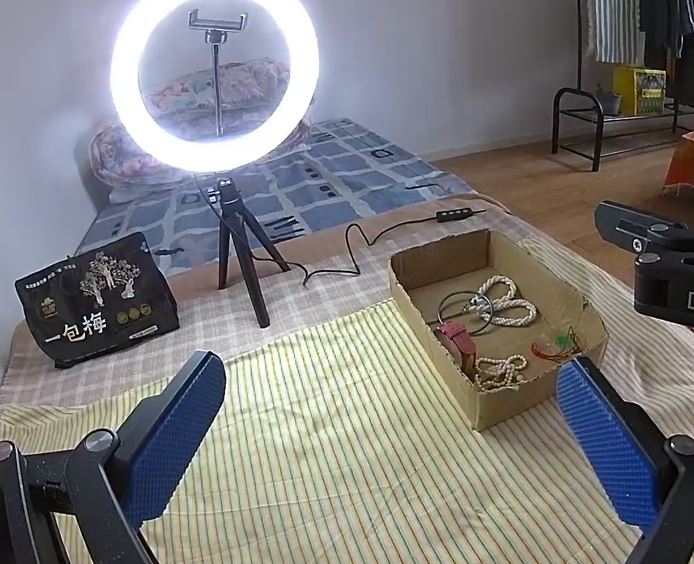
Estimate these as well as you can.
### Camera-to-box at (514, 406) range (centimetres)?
About 35.1 centimeters.

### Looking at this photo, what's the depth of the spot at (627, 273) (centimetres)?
About 99.2 centimeters.

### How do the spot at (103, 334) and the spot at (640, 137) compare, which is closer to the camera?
The spot at (103, 334).

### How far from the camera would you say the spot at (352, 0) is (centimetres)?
About 143.6 centimeters.

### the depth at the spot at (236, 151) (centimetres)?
About 48.0 centimeters.

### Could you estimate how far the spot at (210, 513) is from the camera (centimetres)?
About 32.2 centimeters.

